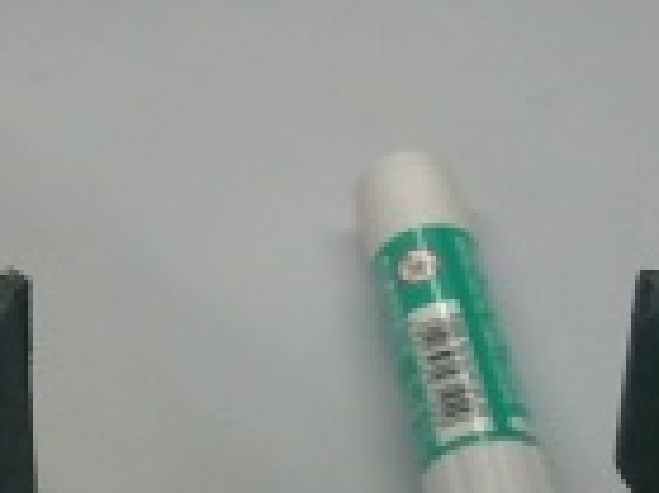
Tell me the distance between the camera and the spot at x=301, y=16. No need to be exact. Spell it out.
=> three hundred twenty-nine millimetres
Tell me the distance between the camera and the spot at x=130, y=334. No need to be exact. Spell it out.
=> two hundred forty-eight millimetres
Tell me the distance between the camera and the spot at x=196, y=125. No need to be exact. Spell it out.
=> two hundred ninety-seven millimetres
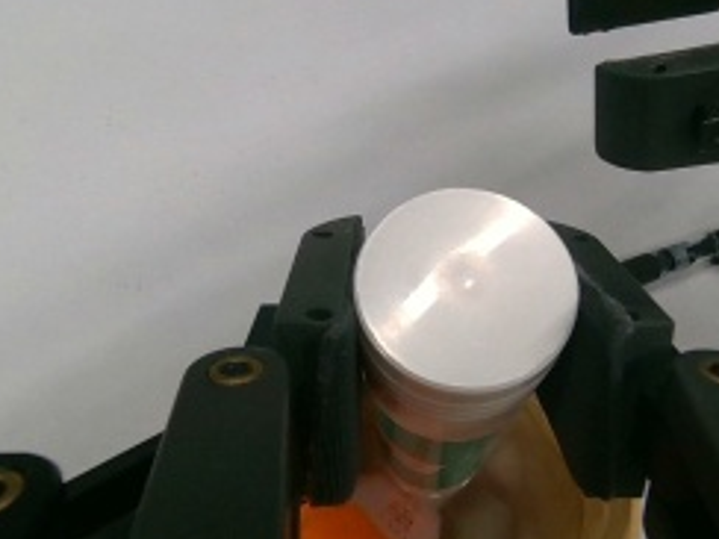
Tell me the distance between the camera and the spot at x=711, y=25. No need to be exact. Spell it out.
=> three hundred forty-four millimetres
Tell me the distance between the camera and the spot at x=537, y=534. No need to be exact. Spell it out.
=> one hundred forty-six millimetres
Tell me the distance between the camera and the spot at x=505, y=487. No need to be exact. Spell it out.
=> one hundred fifty-six millimetres
